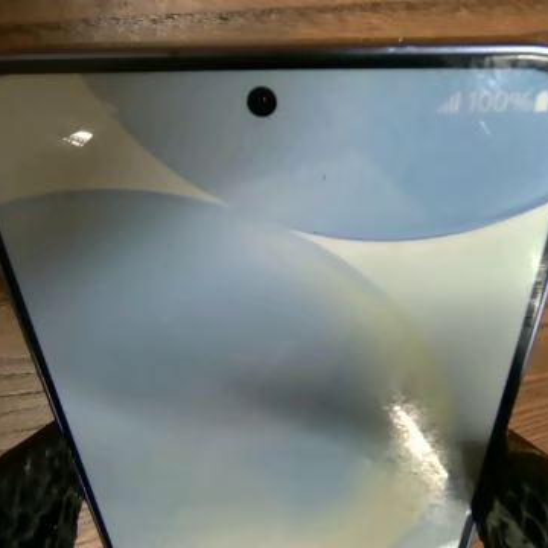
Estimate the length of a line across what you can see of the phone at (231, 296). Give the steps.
Actual size ≈ 8.1 cm
Endpoints: (11, 296), (545, 296)
Size in the image = 545 - 11 = 534 px
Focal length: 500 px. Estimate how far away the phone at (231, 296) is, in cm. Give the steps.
Depth = focal length × actual size / size in the image = 500 × 8.1 / 534 = 7.6 cm
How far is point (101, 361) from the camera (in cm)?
7.9
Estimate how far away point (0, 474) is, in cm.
7.0
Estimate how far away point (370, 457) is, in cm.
8.9
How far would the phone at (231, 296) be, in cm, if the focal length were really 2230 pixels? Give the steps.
Depth = focal length × actual size / size in the image = 2230 × 8.1 / 534 = 33.8 cm
